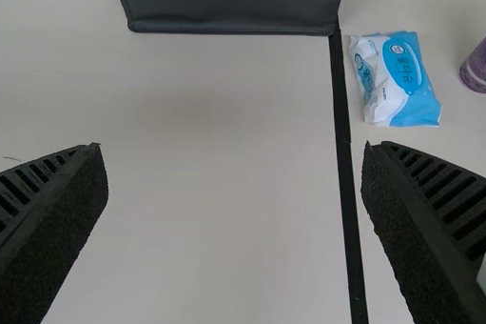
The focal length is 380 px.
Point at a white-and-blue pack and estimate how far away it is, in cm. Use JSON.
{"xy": [398, 98], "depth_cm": 43.9}
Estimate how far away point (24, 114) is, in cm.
48.2
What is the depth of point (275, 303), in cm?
39.0
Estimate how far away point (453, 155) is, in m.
0.464
